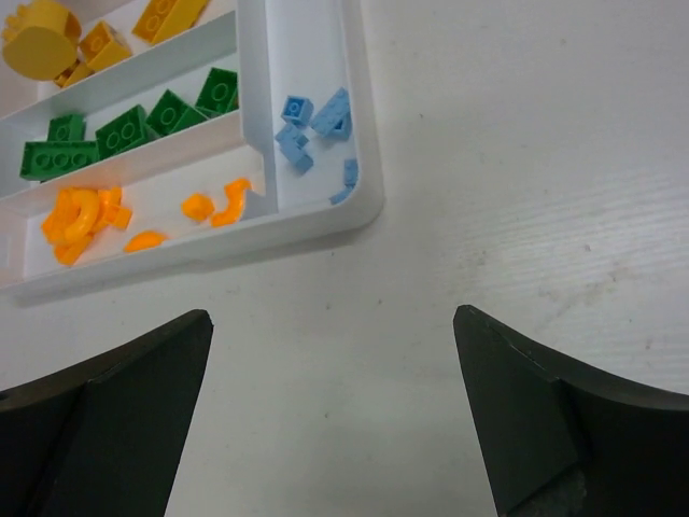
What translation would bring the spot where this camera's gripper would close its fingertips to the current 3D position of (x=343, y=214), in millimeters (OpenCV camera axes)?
(4, -45, 86)

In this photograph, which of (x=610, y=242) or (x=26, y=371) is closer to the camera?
(x=610, y=242)

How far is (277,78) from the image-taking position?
30.3cm

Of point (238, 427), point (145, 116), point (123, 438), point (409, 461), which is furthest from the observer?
point (145, 116)

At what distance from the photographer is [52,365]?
33.9 centimetres

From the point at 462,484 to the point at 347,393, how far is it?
76 millimetres

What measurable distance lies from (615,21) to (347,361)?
0.788ft

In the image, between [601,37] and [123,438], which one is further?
[601,37]

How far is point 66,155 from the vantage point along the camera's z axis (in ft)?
1.135

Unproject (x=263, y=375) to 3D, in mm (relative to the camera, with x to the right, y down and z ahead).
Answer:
(-53, 72, 268)

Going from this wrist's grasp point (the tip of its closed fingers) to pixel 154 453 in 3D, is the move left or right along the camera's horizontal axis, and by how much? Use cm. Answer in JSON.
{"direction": "left", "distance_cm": 4.3}

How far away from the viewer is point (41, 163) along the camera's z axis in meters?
0.351

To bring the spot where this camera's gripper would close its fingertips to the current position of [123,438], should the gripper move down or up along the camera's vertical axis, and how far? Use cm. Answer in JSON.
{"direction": "down", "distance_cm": 1.9}

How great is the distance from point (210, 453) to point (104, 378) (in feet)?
0.701

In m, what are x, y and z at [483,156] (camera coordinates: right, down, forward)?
(0.078, -0.060, 0.242)

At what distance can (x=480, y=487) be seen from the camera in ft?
0.695

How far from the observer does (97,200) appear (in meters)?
0.332

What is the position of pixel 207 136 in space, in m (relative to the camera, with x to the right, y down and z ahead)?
(-0.095, -0.086, 0.289)

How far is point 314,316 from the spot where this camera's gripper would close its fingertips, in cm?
11.5

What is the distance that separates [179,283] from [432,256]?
0.182 m

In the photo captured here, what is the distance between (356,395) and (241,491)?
3.79 inches

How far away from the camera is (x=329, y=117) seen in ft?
0.864

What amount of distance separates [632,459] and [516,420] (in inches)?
1.59

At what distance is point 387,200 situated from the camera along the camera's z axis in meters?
0.258

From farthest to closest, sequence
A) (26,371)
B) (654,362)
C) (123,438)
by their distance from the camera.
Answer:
(26,371) → (654,362) → (123,438)

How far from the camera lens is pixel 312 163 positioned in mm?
276

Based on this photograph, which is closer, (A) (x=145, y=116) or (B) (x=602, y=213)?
(B) (x=602, y=213)
